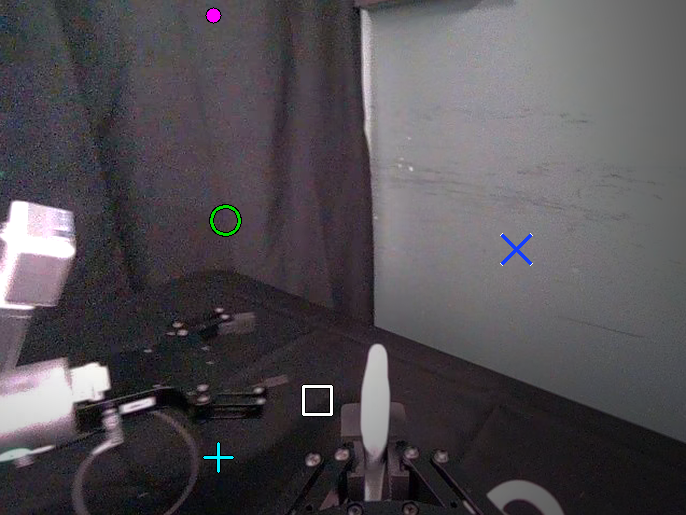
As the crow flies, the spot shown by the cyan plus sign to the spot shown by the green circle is 520 millimeters.
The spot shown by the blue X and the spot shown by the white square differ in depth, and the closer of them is the spot shown by the white square.
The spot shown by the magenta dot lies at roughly 690 millimeters from the camera.
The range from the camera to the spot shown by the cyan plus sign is 400 millimeters.
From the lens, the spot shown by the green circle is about 834 millimeters away.
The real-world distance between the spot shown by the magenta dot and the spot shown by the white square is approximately 624 millimeters.
